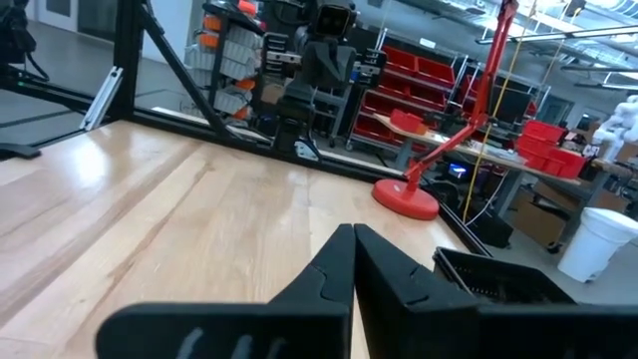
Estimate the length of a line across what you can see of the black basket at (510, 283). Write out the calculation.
Actual span: about 16.0 cm
Opposite edges: (435, 267), (571, 298)
Span in pixels = sqrt((571 - 435)^2 + (298 - 267)^2) = 139 px
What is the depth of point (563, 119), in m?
4.681
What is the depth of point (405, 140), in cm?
292.1
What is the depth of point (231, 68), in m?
2.824
